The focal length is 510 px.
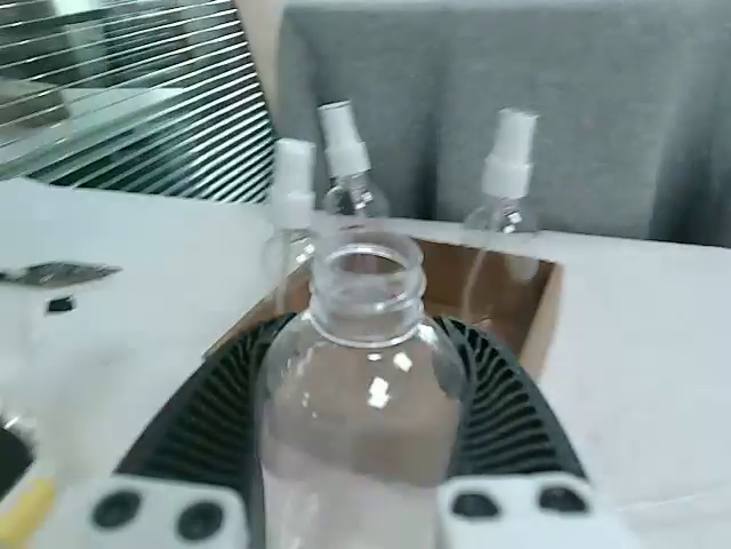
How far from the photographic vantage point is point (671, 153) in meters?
0.466

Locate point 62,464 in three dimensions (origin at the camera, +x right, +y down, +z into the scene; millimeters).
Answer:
(-197, 120, 326)

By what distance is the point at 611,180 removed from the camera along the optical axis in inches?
19.06

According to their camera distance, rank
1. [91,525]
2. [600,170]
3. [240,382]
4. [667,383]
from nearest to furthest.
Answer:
1. [91,525]
2. [240,382]
3. [667,383]
4. [600,170]

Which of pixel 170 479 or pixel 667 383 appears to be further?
pixel 667 383

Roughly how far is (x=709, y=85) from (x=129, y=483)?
51.8 centimetres

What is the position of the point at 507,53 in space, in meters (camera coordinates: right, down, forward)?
(0.118, -0.196, 0.458)

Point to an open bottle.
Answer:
(360,402)

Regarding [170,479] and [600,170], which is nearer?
[170,479]

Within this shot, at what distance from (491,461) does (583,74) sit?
1.449 feet

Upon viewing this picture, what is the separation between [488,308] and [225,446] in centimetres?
31.7

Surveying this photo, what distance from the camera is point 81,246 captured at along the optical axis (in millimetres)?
607

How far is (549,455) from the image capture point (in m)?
0.087

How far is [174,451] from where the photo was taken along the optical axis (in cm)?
8.6

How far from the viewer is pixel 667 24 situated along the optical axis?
1.371 feet

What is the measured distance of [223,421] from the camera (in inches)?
3.76

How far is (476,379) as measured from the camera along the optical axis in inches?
4.31

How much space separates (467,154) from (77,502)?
482 mm
